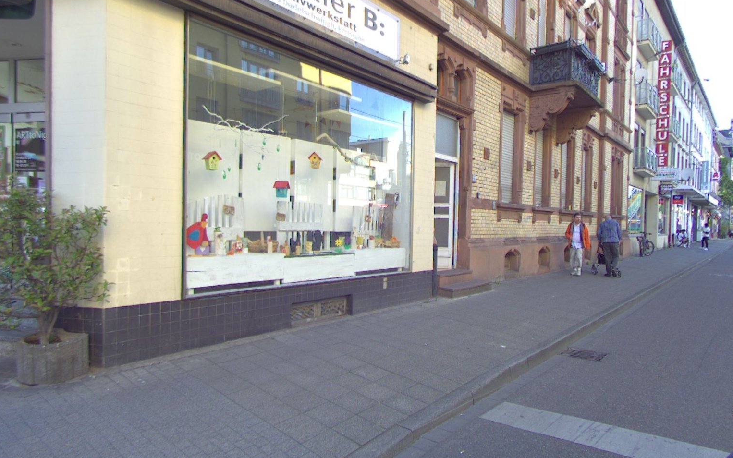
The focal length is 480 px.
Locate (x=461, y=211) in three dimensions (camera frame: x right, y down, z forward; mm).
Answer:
(1915, -336, 9742)

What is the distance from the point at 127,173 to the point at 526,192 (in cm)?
1003

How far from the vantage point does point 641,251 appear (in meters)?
23.7

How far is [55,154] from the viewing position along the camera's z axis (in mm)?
4114

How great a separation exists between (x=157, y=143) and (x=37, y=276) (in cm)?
151

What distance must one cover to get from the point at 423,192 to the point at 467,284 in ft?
6.36

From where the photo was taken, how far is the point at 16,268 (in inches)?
138

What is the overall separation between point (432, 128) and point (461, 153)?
181 cm

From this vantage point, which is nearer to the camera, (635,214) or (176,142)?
(176,142)

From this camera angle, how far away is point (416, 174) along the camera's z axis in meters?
7.82

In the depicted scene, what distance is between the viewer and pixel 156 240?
441 centimetres

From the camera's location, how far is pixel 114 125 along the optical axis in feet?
13.4

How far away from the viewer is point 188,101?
14.8 ft

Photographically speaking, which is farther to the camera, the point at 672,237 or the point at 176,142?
the point at 672,237

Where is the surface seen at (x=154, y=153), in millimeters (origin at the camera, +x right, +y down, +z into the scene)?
(-1979, -679, 4380)

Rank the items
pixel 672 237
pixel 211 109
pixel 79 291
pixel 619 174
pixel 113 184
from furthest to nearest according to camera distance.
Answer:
1. pixel 672 237
2. pixel 619 174
3. pixel 211 109
4. pixel 113 184
5. pixel 79 291

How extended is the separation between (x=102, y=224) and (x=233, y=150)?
2.02 meters

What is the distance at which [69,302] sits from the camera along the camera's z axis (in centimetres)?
409

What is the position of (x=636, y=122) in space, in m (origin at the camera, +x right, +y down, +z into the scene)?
(12.51, -4.77, 22.58)

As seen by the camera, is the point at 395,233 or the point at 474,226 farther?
the point at 474,226

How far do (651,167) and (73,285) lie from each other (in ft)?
83.3

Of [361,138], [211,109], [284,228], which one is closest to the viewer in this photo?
[211,109]

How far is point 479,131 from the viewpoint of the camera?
9.96m
